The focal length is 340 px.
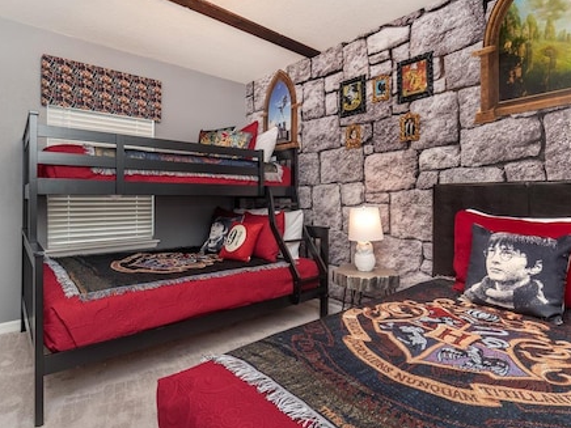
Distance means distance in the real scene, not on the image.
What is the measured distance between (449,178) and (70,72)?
321 cm

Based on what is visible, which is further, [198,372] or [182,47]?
[182,47]

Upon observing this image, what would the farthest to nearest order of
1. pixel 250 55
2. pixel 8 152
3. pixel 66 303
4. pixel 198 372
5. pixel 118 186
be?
pixel 250 55
pixel 8 152
pixel 118 186
pixel 66 303
pixel 198 372

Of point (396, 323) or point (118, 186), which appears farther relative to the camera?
point (118, 186)

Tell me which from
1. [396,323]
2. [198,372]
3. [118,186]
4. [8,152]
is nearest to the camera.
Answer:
[198,372]

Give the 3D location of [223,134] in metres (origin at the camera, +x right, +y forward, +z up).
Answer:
(-0.63, 3.41, 0.82)

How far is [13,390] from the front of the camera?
1895 mm

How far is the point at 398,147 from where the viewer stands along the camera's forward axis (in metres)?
2.67

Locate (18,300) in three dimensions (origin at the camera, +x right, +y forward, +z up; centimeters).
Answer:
(-214, 278, -68)

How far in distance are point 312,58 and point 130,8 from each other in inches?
66.1

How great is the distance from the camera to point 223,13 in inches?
98.4

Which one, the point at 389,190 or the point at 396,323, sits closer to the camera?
the point at 396,323

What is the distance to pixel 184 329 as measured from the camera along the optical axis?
2.12m

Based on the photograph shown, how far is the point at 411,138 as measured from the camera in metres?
2.56

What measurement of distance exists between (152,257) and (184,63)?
2034 millimetres

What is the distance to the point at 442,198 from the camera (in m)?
2.39

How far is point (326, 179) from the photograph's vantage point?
10.6 ft

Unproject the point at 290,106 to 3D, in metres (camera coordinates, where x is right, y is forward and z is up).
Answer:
(0.05, 3.54, 1.15)

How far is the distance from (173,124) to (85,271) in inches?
72.5

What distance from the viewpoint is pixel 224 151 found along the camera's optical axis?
8.73 ft

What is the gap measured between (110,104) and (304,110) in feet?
6.04

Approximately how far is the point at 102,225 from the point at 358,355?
9.15 ft

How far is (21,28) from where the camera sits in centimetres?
264
